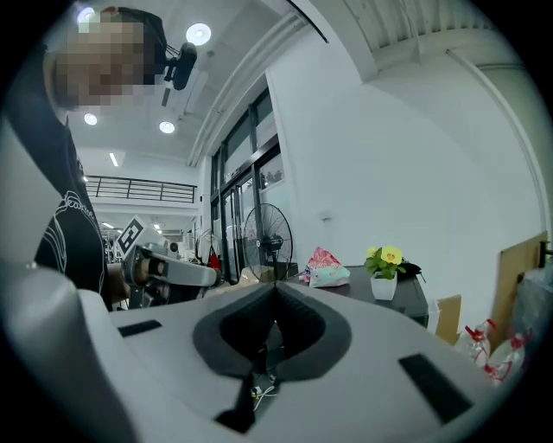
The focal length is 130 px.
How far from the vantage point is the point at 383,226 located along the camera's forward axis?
31.35 inches

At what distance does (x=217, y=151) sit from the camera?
426.1 cm

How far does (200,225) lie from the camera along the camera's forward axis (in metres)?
4.06

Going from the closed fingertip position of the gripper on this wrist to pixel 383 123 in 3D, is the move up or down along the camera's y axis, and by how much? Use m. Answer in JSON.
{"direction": "up", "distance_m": 0.837}

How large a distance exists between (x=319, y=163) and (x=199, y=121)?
176.09 inches

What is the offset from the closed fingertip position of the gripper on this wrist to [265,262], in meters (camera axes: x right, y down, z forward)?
(-0.165, 0.680, 2.048)

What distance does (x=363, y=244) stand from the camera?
89.4cm

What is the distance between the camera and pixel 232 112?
288.6 cm

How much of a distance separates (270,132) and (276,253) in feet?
7.34

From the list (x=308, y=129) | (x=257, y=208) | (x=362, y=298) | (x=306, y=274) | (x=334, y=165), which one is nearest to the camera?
(x=362, y=298)

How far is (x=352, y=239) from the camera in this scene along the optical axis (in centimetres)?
96.0

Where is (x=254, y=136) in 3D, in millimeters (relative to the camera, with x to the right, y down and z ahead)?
(-478, -1866, 2621)

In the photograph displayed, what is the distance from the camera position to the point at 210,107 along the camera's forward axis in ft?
9.70

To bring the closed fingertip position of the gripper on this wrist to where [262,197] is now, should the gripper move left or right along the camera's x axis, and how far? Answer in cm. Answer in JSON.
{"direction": "left", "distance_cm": 23.7}

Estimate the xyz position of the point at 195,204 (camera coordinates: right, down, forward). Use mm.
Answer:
(-3047, -567, 4502)

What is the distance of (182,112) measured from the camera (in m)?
2.77

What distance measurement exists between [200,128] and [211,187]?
2.12 m

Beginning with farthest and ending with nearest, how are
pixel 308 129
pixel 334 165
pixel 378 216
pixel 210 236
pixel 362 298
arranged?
1. pixel 210 236
2. pixel 308 129
3. pixel 334 165
4. pixel 378 216
5. pixel 362 298

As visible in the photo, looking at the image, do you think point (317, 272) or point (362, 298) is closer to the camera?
point (362, 298)

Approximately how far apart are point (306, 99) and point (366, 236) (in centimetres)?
170.4

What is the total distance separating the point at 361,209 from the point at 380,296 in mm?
796

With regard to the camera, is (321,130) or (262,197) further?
(262,197)

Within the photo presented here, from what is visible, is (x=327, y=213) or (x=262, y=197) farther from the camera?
(x=262, y=197)

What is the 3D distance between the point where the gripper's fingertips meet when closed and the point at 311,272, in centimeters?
46.0

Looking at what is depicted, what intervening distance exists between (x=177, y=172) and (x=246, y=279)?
5.04 metres

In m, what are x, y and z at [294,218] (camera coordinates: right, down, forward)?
(0.192, -0.011, 1.349)

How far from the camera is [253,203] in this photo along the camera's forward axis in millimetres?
2458
